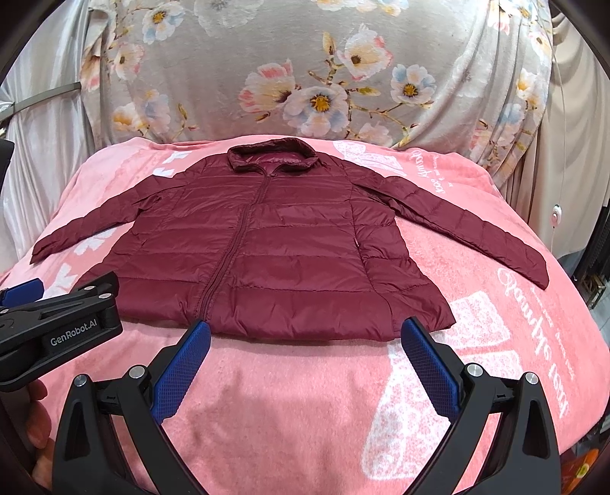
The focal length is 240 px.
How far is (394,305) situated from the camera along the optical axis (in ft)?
0.785

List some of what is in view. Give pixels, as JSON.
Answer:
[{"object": "white cord", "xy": [564, 160]}]

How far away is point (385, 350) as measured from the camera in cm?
22.6

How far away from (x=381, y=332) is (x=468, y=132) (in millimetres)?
849

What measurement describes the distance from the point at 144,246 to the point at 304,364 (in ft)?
1.022

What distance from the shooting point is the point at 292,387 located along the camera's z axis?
0.196 m

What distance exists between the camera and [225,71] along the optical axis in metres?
0.524

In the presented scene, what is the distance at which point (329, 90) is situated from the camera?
0.613 meters

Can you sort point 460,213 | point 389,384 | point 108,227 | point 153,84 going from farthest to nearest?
point 153,84 → point 460,213 → point 108,227 → point 389,384

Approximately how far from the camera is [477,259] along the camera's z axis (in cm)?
34.5

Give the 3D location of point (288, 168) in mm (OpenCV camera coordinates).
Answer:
(-43, -210, 543)

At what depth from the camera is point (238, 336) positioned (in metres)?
0.234

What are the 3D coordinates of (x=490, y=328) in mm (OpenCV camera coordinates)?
(250, 98, 238)

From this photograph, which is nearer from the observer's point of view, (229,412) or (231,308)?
(229,412)

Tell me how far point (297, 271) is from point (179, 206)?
1.029ft

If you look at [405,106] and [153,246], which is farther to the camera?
[405,106]

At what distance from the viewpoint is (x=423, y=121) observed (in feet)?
2.127

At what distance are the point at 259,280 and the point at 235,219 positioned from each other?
159 mm
